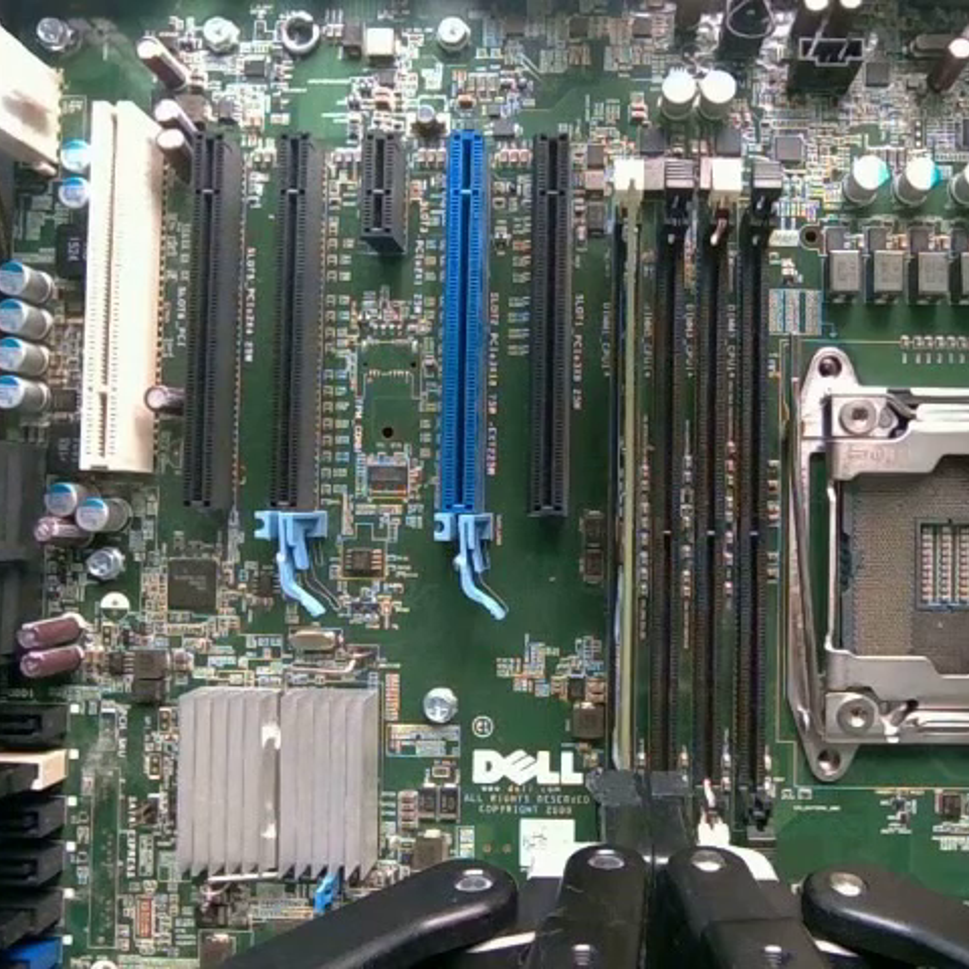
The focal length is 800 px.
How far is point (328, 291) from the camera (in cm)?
19.7
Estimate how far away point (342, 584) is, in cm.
19.4
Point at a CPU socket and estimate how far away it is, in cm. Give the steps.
Position in the image: (961, 552)
Endpoints: (953, 743), (956, 389)
Span in pixels = √((956 - 953)² + (743 - 389)²) = 354 px
Actual span ≈ 8.4 cm
Depth = focal length · actual span / span in pixels = 800 · 8.4 / 354 = 19.0 cm
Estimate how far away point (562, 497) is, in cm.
18.8
